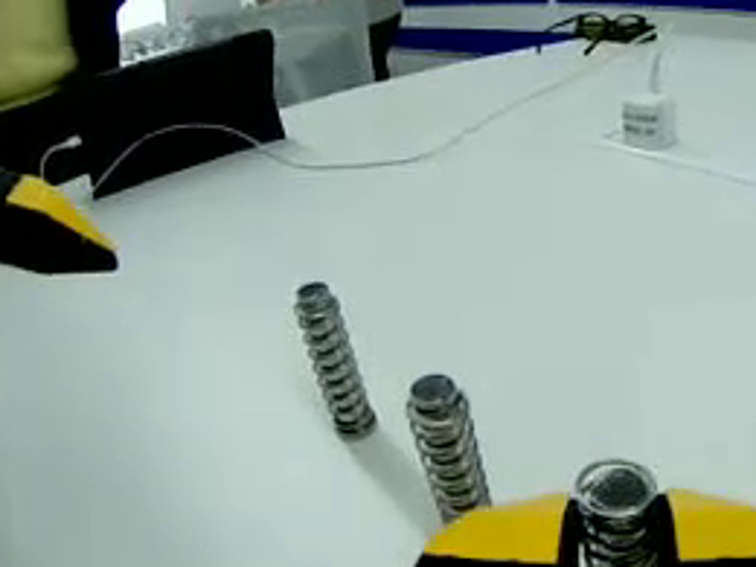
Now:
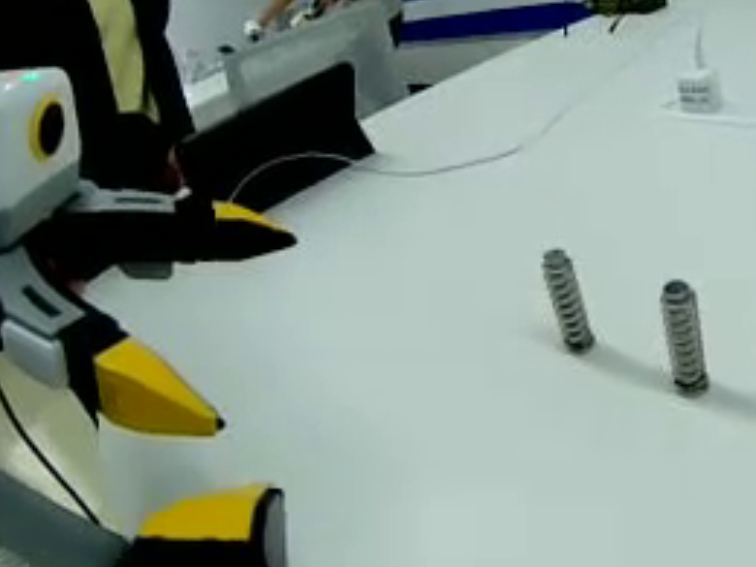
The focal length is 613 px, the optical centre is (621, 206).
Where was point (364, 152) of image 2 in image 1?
[274, 136]
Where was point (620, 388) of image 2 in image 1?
[384, 496]
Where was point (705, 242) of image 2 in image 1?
[584, 310]
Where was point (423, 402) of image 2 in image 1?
[156, 445]
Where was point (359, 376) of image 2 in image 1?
[119, 389]
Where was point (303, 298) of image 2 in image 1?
[126, 280]
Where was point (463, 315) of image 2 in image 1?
[253, 344]
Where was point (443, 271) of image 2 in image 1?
[266, 283]
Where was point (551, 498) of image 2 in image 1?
out of view
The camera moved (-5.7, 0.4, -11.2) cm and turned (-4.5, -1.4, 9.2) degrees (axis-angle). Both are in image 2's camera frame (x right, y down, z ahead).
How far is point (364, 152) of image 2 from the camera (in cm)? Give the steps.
Same point in image 1: (274, 136)
Lens distortion: too large to triangulate
Depth ~ 69.6 cm
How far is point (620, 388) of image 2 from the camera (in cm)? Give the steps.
Same point in image 1: (384, 496)
Lens distortion: too large to triangulate
Depth ~ 28.8 cm
